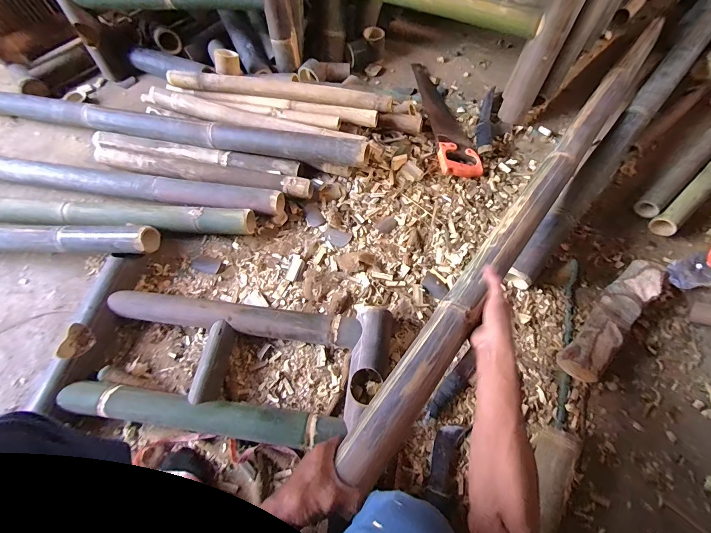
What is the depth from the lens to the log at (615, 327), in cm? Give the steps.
Opposite edges: (653, 262), (571, 376)
True size parallel to the image plane ≈ 31.4 cm
Size in the image = sqrt((653 - 571)^2 + (376 - 262)^2) = 140 px
Focal length ≈ 320 px
Depth = focal length * true size / size in the image = 320 * 31.4 / 140 = 71.8 cm
